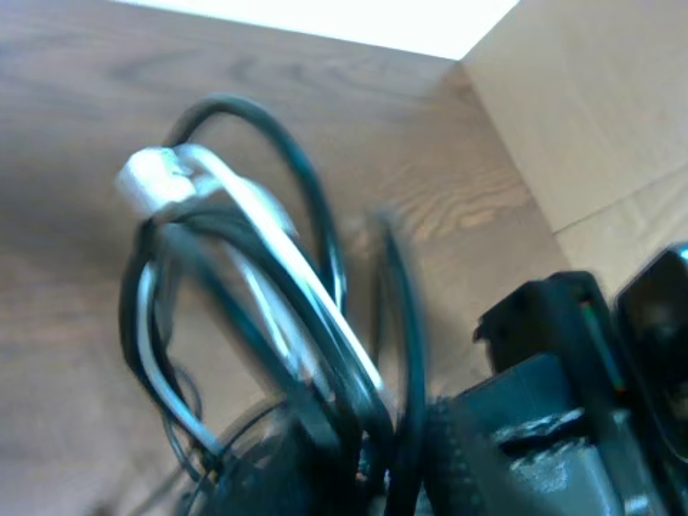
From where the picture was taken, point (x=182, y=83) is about 0.515m away.
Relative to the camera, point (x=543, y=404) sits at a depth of 0.125m.
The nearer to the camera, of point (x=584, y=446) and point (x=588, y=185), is point (x=584, y=446).
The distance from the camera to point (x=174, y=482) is 0.355m.
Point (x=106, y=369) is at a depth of 0.363m.
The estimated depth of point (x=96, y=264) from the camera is 0.390m.
